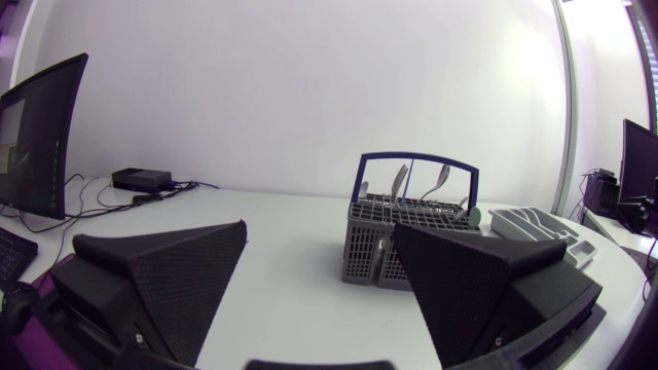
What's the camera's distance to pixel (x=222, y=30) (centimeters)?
69.2cm
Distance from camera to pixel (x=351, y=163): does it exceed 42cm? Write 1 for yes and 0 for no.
1
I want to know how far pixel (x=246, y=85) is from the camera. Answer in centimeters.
73.5cm
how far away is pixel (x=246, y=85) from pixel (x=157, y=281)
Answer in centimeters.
78.5cm
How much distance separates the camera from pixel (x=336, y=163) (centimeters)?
79.5cm
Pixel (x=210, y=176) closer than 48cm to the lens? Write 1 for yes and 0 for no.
0
